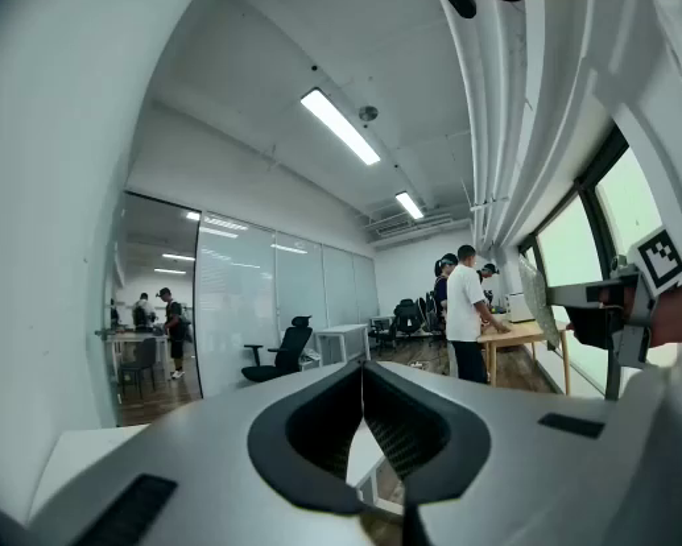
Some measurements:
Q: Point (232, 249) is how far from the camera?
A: ~99.9 inches
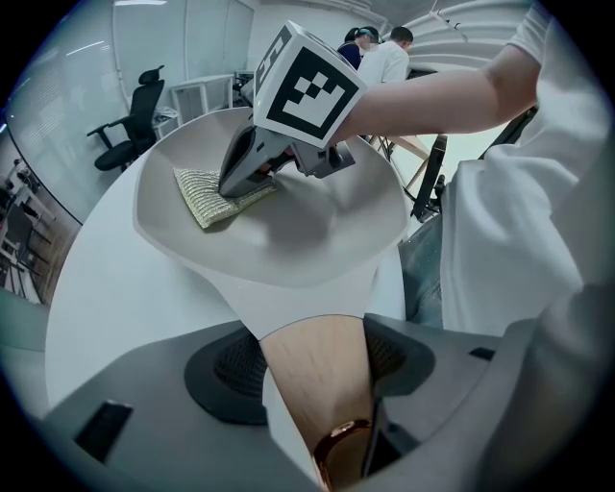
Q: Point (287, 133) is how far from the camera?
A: ~3.7 inches
